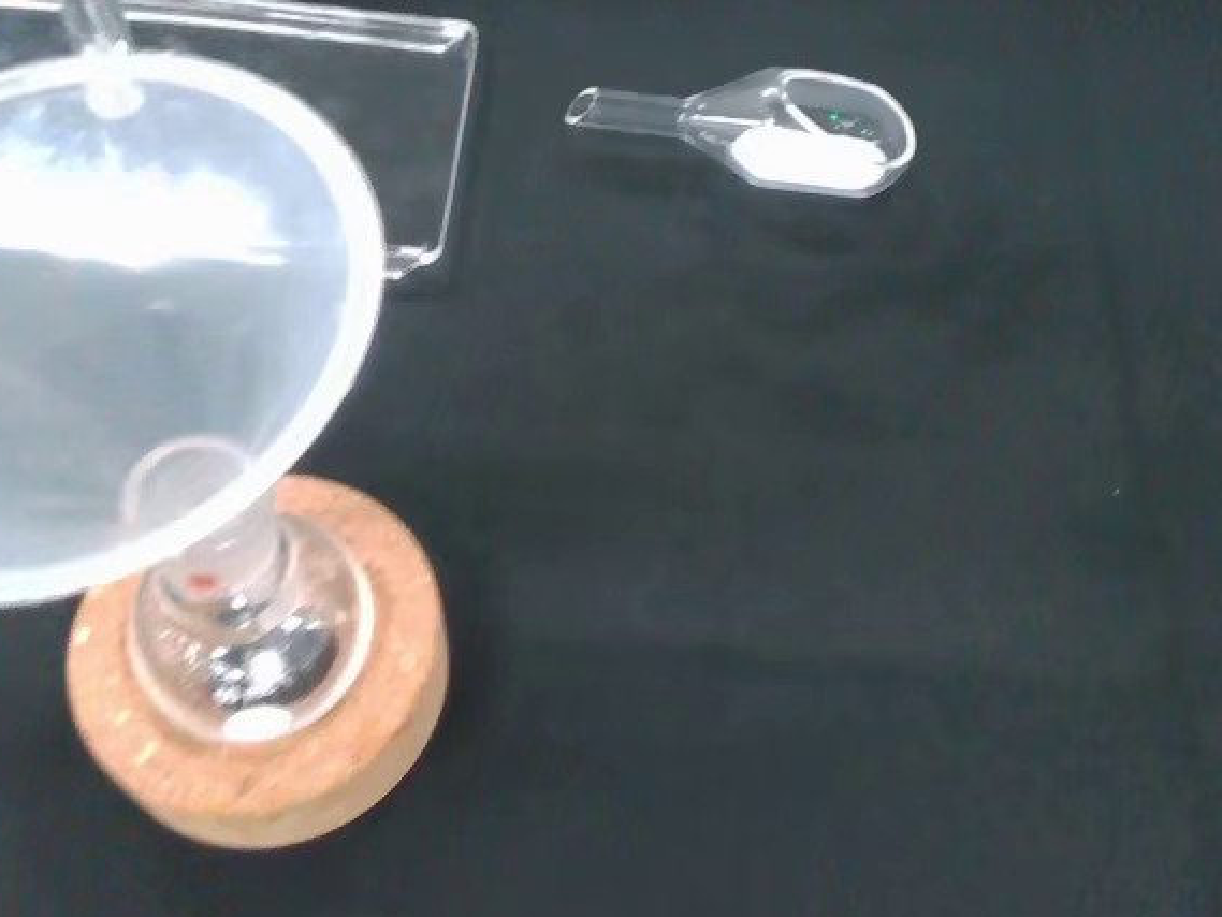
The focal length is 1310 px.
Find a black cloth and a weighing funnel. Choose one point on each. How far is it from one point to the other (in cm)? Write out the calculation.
Black cloth: pixel (935, 542), depth ≈ 35.2 cm
Weighing funnel: pixel (776, 127), depth ≈ 41.5 cm
Offset in the image plane ≈ 13.1 cm
Depth offset = 41.5 - 35.2 = 6.3 cm
Straight-line distance = sqrt(offset in the image plane^2 + depth offset^2) = sqrt(13.1^2 + 6.3^2) = 14.5 cm
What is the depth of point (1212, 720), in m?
0.338
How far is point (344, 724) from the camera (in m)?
0.287
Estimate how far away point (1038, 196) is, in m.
0.414
